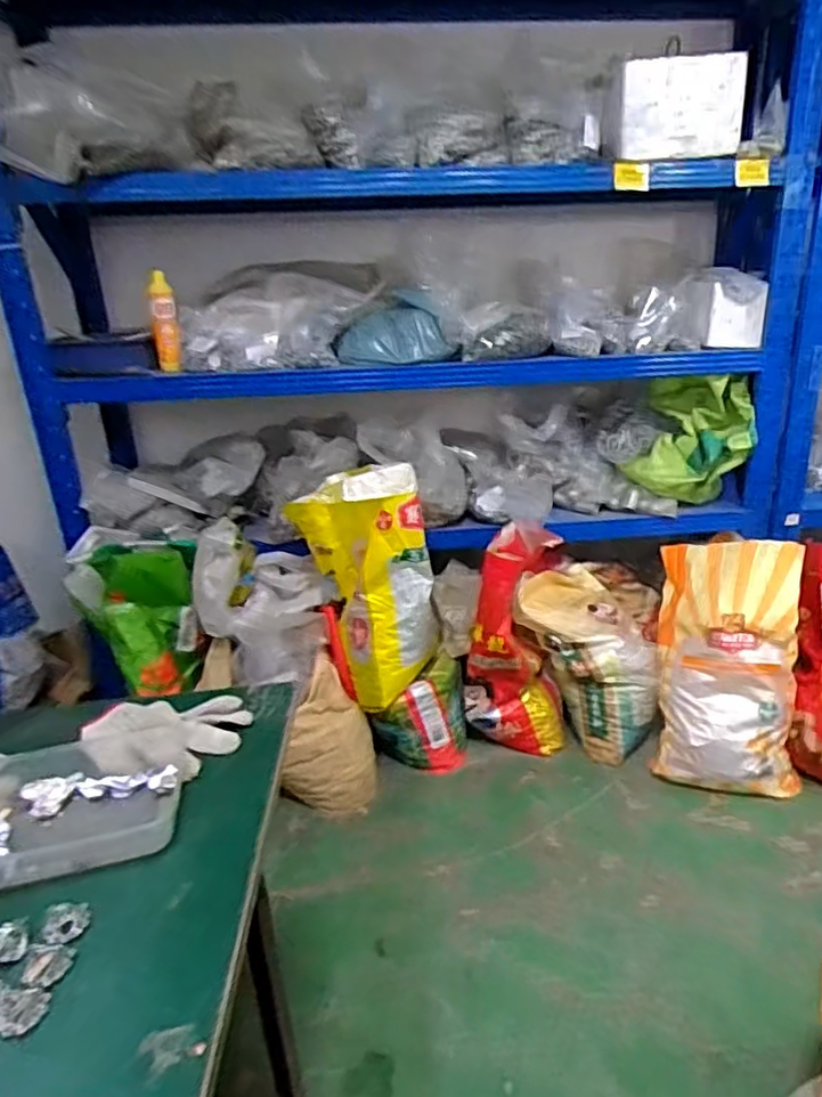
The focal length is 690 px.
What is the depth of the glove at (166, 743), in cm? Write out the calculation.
Edges: (79, 738), (250, 724)
Actual size ≈ 20.5 cm
Size in the image = sqrt((250 - 79)^2 + (738 - 724)^2) = 172 px
Distance from the camera = focal length * actual size / size in the image = 690 * 20.5 / 172 = 82.2 cm
